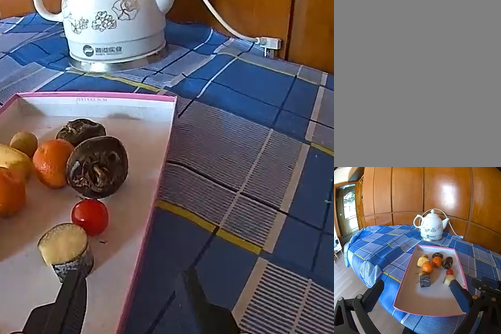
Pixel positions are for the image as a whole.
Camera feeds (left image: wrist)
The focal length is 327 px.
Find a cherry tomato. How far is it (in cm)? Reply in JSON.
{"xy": [89, 215], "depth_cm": 21.9}
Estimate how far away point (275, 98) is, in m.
0.36
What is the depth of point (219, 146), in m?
0.30
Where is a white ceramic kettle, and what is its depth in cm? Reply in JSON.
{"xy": [114, 16], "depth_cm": 37.5}
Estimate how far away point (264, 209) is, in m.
0.24
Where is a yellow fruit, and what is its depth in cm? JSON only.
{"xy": [3, 159], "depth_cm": 26.3}
